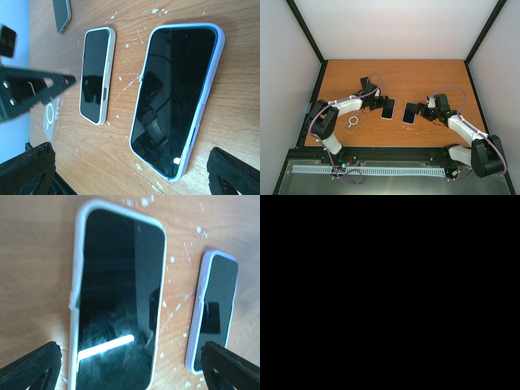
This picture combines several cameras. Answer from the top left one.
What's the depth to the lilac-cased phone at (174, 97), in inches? 6.0 inches
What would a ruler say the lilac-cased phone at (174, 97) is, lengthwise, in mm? 151 millimetres
